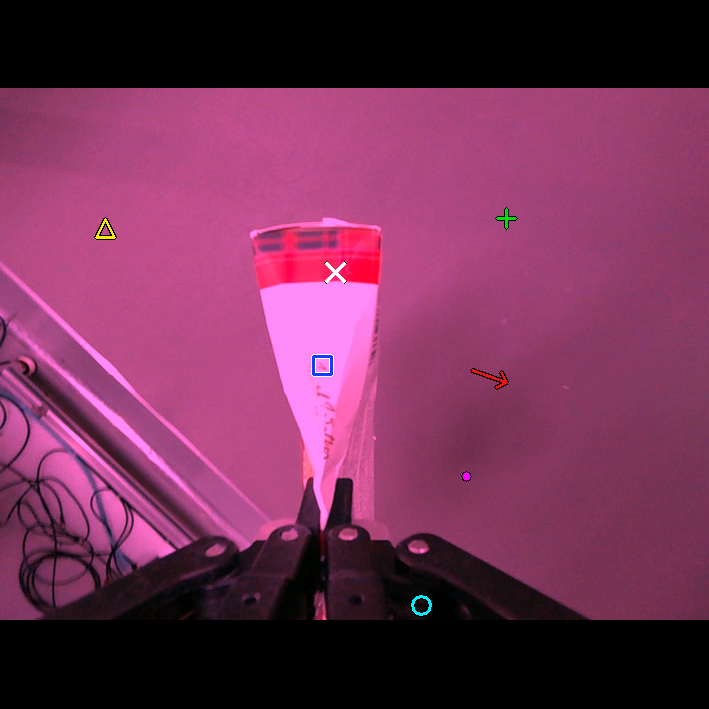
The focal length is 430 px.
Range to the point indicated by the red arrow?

From the lens, the point indicated by the red arrow is about 52.2 centimeters away.

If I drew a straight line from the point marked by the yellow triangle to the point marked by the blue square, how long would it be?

The point marked by the yellow triangle and the point marked by the blue square are 47.7 centimeters apart.

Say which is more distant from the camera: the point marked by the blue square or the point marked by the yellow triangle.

Comparing the point marked by the yellow triangle and the point marked by the blue square, the more distant object is the point marked by the yellow triangle.

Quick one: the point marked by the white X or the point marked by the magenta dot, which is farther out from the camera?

Ranking the point marked by the magenta dot and the point marked by the white X by depth, the farther comes out as the point marked by the magenta dot.

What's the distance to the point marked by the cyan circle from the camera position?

The distance between the camera and the point marked by the cyan circle comes out to 10.7 centimeters.

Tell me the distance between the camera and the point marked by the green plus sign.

The estimated depth of the point marked by the green plus sign from the camera is 48.7 centimeters.

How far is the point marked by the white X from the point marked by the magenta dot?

The real-world distance between the point marked by the white X and the point marked by the magenta dot is approximately 46.5 centimeters.

